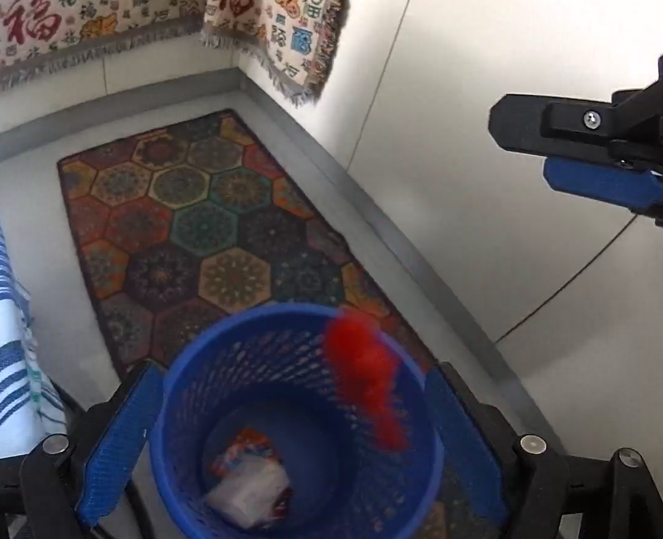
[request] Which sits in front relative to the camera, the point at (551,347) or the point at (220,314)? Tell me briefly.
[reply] It's the point at (551,347).
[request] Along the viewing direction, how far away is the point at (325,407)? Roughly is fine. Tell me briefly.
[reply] Roughly 19 inches.
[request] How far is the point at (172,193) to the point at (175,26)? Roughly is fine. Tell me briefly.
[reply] Around 15 inches, point to point.
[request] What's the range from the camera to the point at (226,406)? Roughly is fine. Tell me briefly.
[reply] It's roughly 18 inches from the lens.
